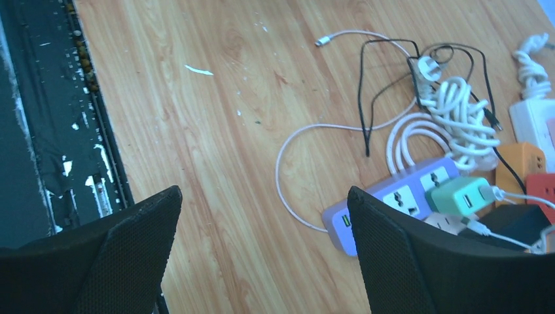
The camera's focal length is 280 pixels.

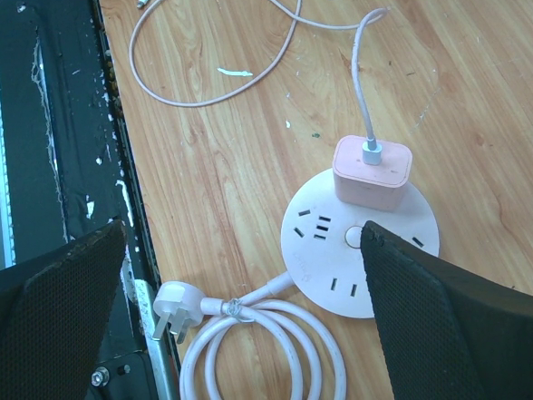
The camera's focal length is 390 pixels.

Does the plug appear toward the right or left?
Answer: right
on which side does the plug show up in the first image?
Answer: right
